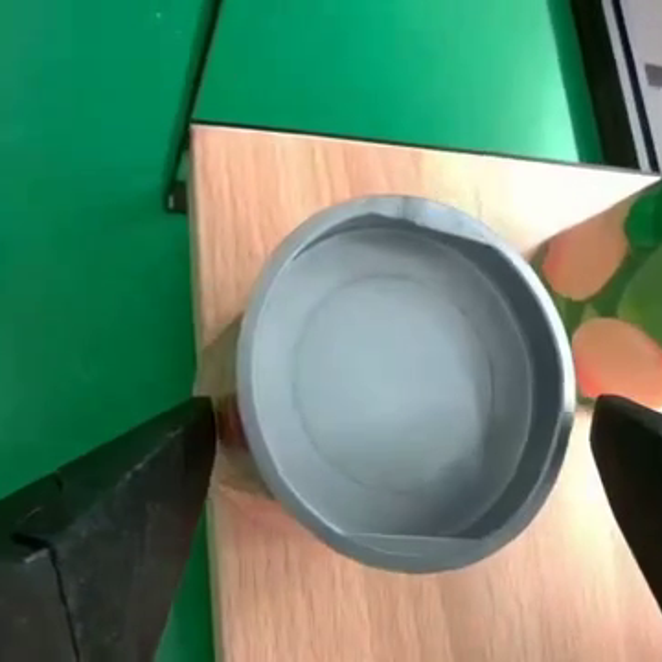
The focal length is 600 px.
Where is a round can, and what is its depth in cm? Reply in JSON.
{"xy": [396, 412], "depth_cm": 10.0}
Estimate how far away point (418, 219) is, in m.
0.100
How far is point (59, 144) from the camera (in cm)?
18.1
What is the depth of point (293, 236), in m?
0.094
